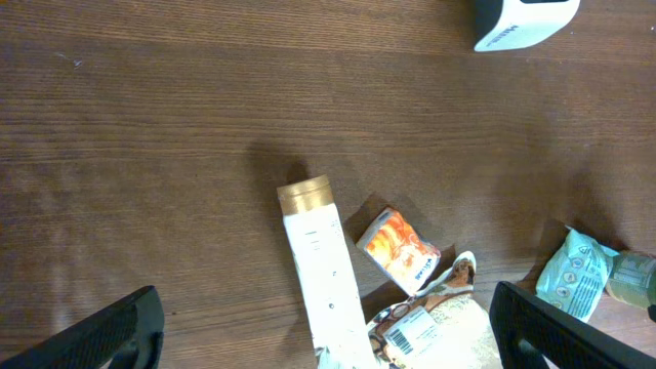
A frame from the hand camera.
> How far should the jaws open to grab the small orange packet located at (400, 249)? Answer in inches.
2.0 in
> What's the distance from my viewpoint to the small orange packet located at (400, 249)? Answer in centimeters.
The small orange packet located at (400, 249) sits about 32.4 cm away.
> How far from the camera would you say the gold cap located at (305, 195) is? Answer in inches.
I'd estimate 11.1 in.
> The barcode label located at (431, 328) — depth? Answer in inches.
Roughly 12.6 in.
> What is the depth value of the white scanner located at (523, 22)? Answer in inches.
It's 12.5 in away.
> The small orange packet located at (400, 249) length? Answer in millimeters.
Somewhere around 80 mm.
